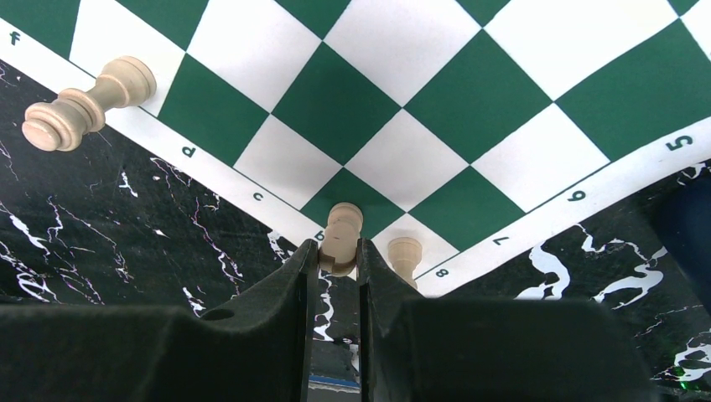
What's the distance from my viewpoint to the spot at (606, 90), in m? Its depth is about 0.120 meters.
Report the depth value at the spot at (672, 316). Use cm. It's roughly 19.0 centimeters from the lens.
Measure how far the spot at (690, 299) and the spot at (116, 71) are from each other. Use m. I get 0.277 meters.
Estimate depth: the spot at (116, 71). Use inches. Looks like 5.2 inches.
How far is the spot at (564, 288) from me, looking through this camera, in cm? About 18.8 centimeters from the camera.
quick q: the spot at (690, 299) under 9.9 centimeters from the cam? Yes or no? no
